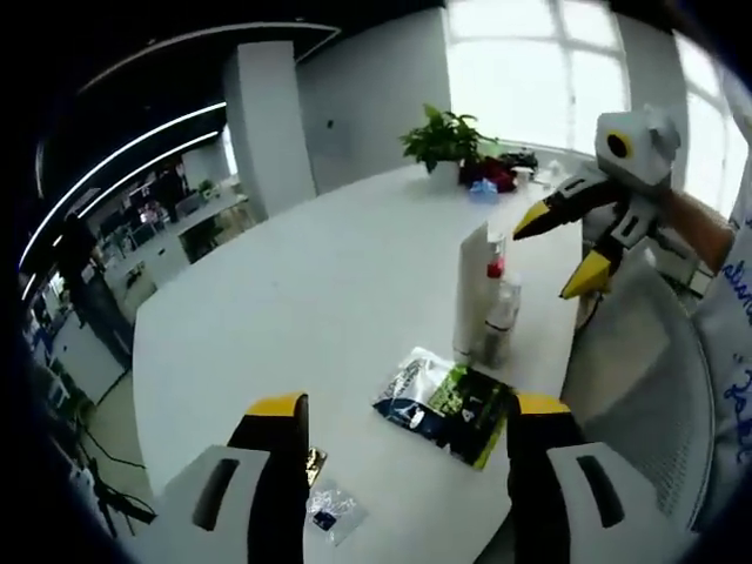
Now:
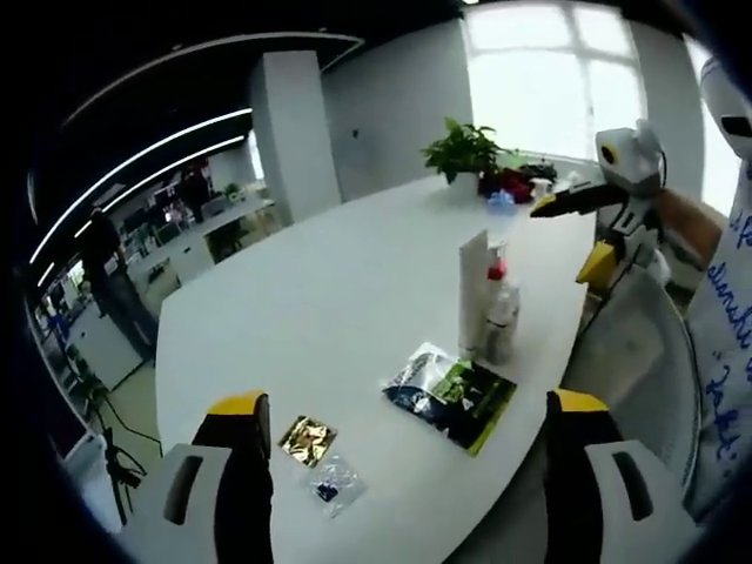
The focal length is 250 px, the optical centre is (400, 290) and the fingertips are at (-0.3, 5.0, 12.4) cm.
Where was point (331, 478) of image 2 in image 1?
[327, 505]
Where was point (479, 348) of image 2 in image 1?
[476, 352]
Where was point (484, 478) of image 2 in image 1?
[491, 495]
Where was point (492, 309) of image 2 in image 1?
[493, 311]
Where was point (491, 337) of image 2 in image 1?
[490, 341]
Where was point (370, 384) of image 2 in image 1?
[360, 399]
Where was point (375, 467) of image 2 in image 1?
[373, 491]
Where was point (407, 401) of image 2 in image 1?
[401, 415]
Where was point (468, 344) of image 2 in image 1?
[463, 348]
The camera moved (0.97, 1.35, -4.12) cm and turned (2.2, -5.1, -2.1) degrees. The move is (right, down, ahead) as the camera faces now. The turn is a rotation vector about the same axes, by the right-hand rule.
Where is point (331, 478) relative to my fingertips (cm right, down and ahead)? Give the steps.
In image 1: (327, 505)
Lens distortion: too large to triangulate
Depth by eye ≈ 22.1 cm
Right of the camera ≈ -8.1 cm
Down from the camera ≈ 21.9 cm
Offset = (right, down, depth) - fingertips = (-8.1, 21.9, 22.1) - (-0.3, 5.0, 12.4) = (-7.8, 16.9, 9.7) cm
Would closing now pinch that exact spot? no
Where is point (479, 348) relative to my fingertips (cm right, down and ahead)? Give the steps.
In image 1: (476, 352)
Lens distortion: small
Without the rotation = (476, 352) rotated by (-2.2, 5.1, 2.1) degrees = (499, 368)
Shift in x = 499 - 479 = 20 px
Pixels from centre = 499 - 400 = 99 px
Depth = (focal length * move right - pixels from centre * move ahead) / shift = (250 * 0.97 - 99 * (-4.12)) / 20 = (242.5 - (-407.88)) / 20 = 650.38 / 20 = 32.5 cm
Right of the camera ≈ 10.9 cm
Down from the camera ≈ 8.0 cm
Offset = (right, down, depth) - fingertips = (10.9, 8.0, 32.5) - (-0.3, 5.0, 12.4) = (11.2, 3.0, 20.1) cm
Would closing now pinch that exact spot? no
